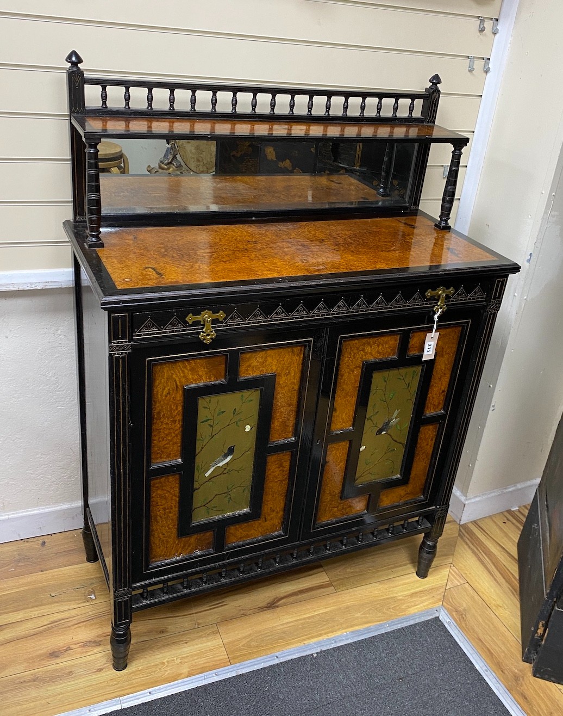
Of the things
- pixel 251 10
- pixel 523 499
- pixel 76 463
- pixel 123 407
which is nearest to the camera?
pixel 123 407

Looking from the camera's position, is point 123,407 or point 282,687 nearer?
point 123,407

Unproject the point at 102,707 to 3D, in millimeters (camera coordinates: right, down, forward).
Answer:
(-482, 942, 1850)

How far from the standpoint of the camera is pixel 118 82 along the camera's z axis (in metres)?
1.75

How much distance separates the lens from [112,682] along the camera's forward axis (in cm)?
192

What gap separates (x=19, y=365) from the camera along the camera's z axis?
2111mm

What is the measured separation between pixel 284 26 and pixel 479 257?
84cm

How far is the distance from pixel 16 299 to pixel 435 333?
122 centimetres

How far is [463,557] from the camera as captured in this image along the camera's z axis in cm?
248

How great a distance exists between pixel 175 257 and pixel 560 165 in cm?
121

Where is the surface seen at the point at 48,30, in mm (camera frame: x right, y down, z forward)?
(-585, -821, 1716)

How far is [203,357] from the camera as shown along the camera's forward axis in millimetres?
1618

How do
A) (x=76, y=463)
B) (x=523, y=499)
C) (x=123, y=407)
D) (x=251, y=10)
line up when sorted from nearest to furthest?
(x=123, y=407) → (x=251, y=10) → (x=76, y=463) → (x=523, y=499)

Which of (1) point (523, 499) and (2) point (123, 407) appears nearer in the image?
(2) point (123, 407)

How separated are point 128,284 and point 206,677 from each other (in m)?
1.17

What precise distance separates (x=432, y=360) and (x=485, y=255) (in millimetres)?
330

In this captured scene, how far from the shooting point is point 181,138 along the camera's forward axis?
64.1 inches

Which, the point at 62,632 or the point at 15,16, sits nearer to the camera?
the point at 15,16

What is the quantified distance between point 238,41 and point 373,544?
5.11ft

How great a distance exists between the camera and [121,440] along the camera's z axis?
162cm

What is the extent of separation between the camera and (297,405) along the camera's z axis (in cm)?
180

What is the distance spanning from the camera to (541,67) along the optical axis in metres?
2.08

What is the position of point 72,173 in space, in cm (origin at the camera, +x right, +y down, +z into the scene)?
(-56, -49, 183)
